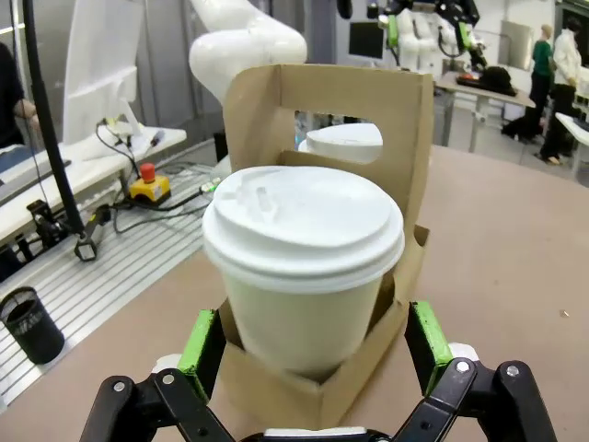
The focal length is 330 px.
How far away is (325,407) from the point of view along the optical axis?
16.2 centimetres

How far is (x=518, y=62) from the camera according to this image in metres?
4.21

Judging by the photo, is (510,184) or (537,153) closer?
(510,184)

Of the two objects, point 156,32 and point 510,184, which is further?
point 156,32

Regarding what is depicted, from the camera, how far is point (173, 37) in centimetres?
342.5

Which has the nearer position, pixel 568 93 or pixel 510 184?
pixel 510 184

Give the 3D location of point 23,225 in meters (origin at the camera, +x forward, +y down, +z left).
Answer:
(0.598, -0.006, 0.634)

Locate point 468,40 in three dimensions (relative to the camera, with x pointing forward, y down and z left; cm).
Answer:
(33.0, -23.3, -21.6)

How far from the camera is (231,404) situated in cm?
23.1

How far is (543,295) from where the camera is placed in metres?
0.30

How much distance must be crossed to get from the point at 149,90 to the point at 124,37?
3.02m

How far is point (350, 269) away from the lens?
0.12 m

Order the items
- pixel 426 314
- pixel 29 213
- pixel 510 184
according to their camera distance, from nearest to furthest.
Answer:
pixel 426 314 < pixel 510 184 < pixel 29 213

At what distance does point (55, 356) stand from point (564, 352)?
27.75 inches

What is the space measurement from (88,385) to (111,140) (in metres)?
0.90

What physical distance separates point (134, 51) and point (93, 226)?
2.390 feet

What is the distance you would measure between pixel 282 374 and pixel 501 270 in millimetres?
314

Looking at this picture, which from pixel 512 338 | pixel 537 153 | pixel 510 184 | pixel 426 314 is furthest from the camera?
pixel 537 153

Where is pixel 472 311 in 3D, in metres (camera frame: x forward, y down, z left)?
(0.298, 0.085, -0.179)

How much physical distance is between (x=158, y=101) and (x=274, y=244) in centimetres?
414.7

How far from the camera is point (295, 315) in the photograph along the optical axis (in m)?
0.14

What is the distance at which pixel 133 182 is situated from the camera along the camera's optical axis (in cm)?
85.9

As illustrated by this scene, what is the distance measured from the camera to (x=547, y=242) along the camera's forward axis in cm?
38.3
